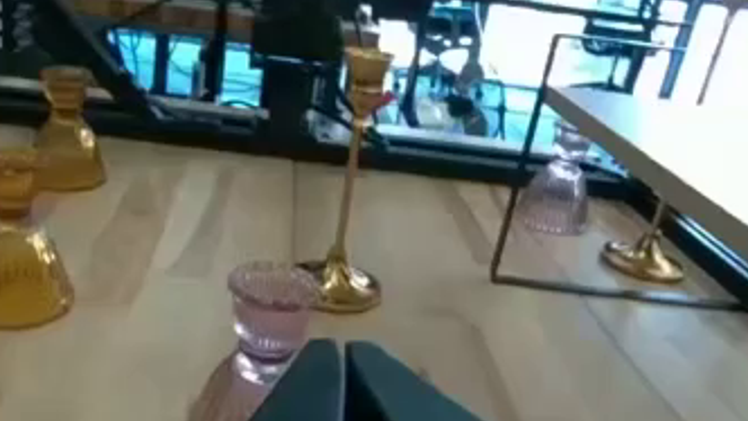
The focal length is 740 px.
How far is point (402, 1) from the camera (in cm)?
55.4
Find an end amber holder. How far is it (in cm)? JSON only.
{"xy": [12, 293], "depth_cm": 40.2}
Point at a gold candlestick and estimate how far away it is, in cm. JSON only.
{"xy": [348, 293], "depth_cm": 47.6}
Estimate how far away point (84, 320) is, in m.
0.419
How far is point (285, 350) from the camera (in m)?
0.293
